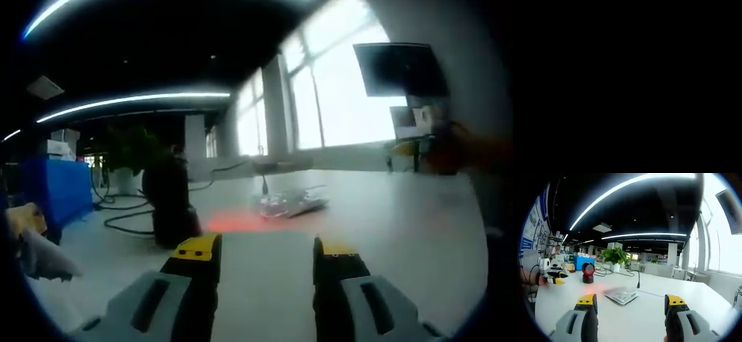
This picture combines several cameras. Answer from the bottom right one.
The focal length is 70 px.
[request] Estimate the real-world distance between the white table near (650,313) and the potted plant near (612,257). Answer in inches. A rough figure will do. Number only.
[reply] 30
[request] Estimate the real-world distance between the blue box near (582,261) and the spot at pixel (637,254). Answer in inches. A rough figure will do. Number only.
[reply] 197
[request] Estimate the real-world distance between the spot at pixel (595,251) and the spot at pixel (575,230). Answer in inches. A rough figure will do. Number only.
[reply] 98
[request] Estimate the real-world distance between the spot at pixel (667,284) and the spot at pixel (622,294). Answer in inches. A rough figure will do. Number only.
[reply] 18
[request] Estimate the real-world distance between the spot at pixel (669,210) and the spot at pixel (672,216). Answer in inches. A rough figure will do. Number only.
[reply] 15
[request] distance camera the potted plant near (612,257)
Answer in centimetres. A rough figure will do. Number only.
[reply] 89
